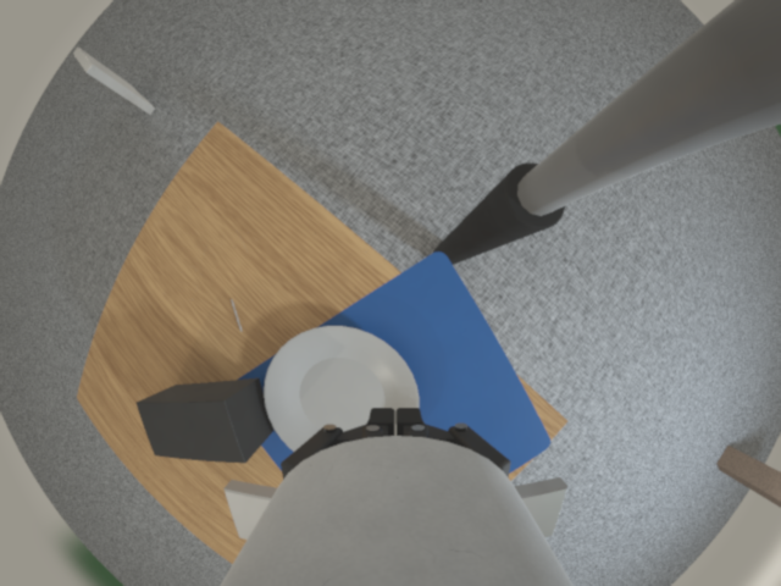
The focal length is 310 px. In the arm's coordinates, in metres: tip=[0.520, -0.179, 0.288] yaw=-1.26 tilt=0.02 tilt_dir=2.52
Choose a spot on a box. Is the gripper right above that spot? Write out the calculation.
Box: at (208, 420)
Spot straight below the gripper: (397, 337)
Offset right in the image ≈ -0.216 m
Offset up in the image ≈ -0.086 m
Image right, in the arm's axes = (cos(yaw), sin(yaw)) = (cos(-1.26), sin(-1.26)) = (0.306, -0.952)
Image up, in the arm's axes = (-sin(yaw), cos(yaw)) = (0.952, 0.306)
Move = offset right · image right + offset up · image up = -0.216 · (0.306, -0.952) + (-0.086) · (0.952, 0.306) = (-0.148, 0.179) m
Target = tip + move = (0.520, -0.179) + (-0.148, 0.179) = (0.372, 0.000) m
Length of the move = √((-0.148)² + 0.179²) = 0.232 m
Lined up (within 0.02 m)? 0.232 ≥ 0.02, so no
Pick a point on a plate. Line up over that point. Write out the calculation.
Plate: at (334, 382)
Spot straight below the gripper: (397, 337)
Offset right in the image ≈ -0.079 m
Offset up in the image ≈ -0.057 m
Image right, in the arm's axes = (cos(yaw), sin(yaw)) = (cos(-1.26), sin(-1.26)) = (0.306, -0.952)
Image up, in the arm's axes = (-sin(yaw), cos(yaw)) = (0.952, 0.306)
Move = offset right · image right + offset up · image up = -0.079 · (0.306, -0.952) + (-0.057) · (0.952, 0.306) = (-0.078, 0.058) m
Target = tip + move = (0.520, -0.179) + (-0.078, 0.058) = (0.442, -0.121) m
Length of the move = √((-0.078)² + 0.058²) = 0.097 m
Lined up already (within 0.02 m)? 0.097 ≥ 0.02, so no
